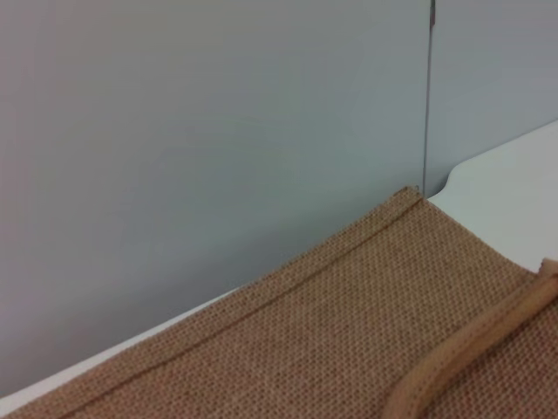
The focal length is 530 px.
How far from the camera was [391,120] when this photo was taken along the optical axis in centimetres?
37.2

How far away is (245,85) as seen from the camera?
303 mm

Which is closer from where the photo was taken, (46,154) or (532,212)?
(46,154)

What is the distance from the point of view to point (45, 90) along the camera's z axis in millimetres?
252

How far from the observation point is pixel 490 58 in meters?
0.41

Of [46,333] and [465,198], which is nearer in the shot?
[46,333]

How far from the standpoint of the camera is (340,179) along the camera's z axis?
0.37 meters

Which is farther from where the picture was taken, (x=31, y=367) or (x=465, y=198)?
(x=465, y=198)

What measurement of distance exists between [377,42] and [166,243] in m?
0.18

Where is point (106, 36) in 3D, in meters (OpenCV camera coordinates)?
(-0.080, -0.084, 0.256)

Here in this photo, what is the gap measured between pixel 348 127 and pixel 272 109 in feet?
0.20

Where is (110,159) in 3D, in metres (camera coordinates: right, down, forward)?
(-0.085, -0.028, 0.280)

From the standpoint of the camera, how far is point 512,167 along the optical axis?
0.42m

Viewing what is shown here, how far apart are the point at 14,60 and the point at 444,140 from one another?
0.978ft

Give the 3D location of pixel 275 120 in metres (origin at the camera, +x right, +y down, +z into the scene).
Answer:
(0.002, -0.056, 0.322)

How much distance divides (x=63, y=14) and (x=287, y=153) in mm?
149

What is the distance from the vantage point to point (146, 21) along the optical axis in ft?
0.86

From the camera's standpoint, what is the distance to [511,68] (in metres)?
0.42

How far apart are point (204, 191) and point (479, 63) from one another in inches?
9.27

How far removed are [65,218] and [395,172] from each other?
0.23 meters

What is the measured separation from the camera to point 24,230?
274 millimetres
